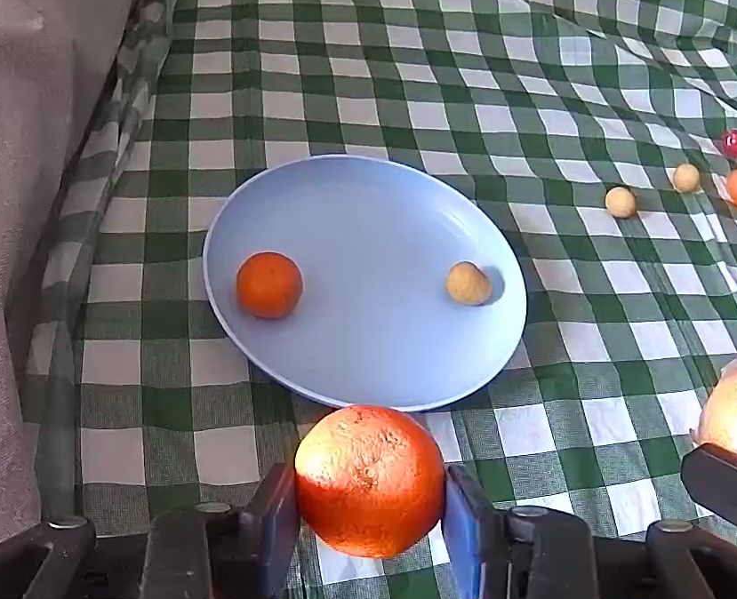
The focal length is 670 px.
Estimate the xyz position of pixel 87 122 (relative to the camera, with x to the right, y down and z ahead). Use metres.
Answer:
(-0.197, -0.125, 0.423)

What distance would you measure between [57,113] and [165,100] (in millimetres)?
153

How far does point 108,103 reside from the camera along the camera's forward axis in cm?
45.1

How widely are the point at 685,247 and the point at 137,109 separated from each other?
0.45 metres

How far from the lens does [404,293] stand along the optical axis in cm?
41.4

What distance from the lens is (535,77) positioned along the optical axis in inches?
24.07

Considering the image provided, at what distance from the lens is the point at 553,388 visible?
39.9 centimetres

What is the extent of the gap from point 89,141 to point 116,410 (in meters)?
0.20

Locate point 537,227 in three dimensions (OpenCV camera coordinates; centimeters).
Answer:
(12.9, -5.5, 49.2)

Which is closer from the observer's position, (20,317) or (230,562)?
(230,562)

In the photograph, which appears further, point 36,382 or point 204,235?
point 204,235

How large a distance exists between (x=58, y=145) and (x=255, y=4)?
0.32m

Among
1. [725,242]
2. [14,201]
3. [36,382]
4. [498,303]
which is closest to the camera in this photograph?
[14,201]

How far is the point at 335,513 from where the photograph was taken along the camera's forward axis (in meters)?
0.14

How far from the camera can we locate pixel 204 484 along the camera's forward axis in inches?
12.49

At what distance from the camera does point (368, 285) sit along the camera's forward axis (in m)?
0.41

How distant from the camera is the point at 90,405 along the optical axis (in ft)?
1.06

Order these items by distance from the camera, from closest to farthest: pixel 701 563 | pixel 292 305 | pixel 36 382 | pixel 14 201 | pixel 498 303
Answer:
pixel 701 563 → pixel 14 201 → pixel 36 382 → pixel 292 305 → pixel 498 303

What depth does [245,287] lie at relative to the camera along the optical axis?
0.37 meters

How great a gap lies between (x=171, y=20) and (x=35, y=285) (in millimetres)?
297

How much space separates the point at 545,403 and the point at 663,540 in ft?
1.02

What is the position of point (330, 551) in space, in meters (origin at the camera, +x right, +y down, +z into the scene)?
(-0.019, 0.125, 0.313)

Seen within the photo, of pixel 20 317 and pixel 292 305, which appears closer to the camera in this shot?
pixel 20 317
